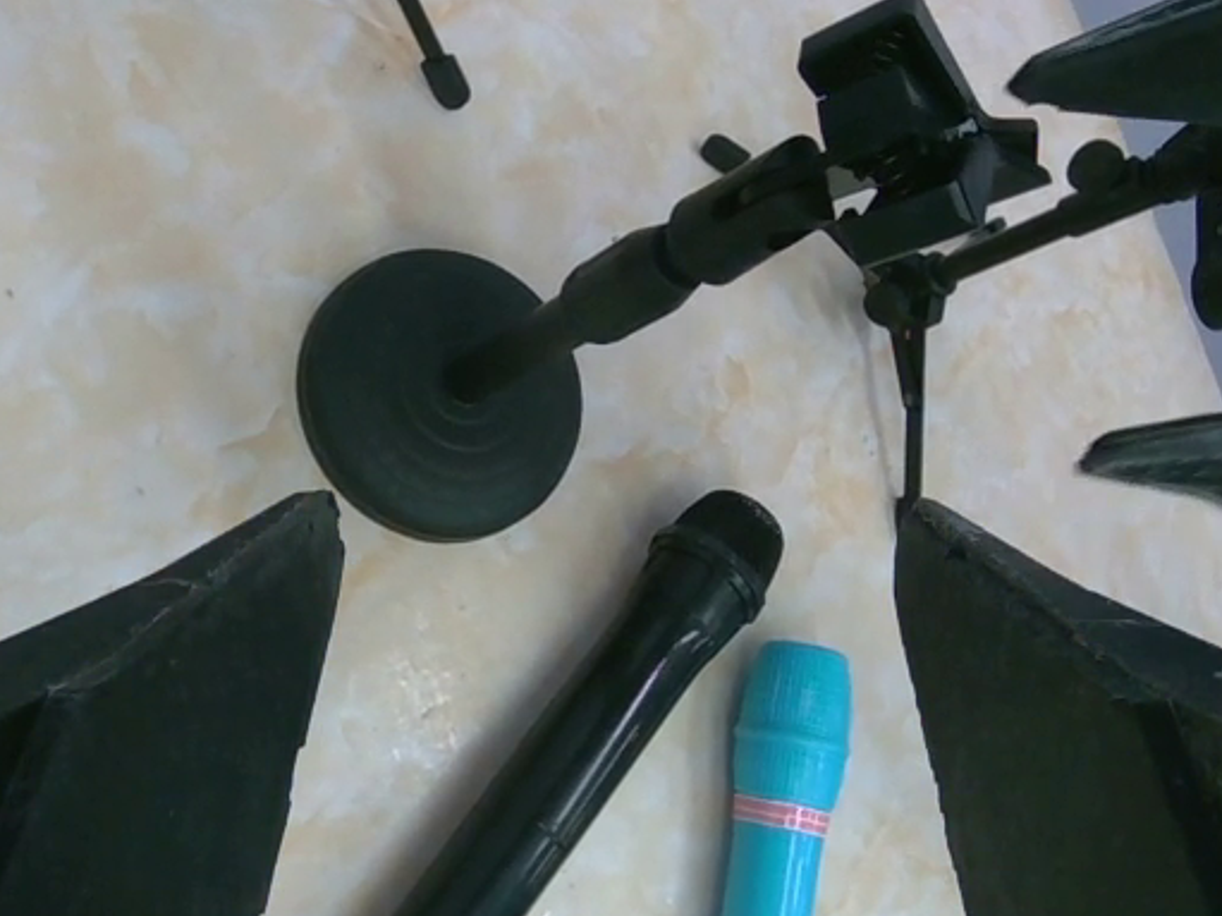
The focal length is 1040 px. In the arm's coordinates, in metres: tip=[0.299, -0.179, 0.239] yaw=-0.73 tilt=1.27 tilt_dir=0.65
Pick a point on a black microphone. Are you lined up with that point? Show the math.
Black microphone: pixel (606, 716)
Spot straight below the gripper: (239, 654)
Error right in the picture ≈ 0.119 m
Error up in the picture ≈ -0.016 m
Picture right, in the arm's axes = (cos(yaw), sin(yaw)) = (cos(-0.73), sin(-0.73)) = (0.745, -0.667)
Picture up, in the arm's axes = (-sin(yaw), cos(yaw)) = (0.667, 0.745)
Move = error right × picture right + error up × picture up = 0.119 × (0.745, -0.667) + (-0.016) × (0.667, 0.745) = (0.078, -0.091) m
Target = tip + move = (0.299, -0.179) + (0.078, -0.091) = (0.377, -0.270) m
Length of the move = √(0.078² + (-0.091)²) = 0.120 m
Lined up (within 0.02 m)? 0.120 ≥ 0.02, so no
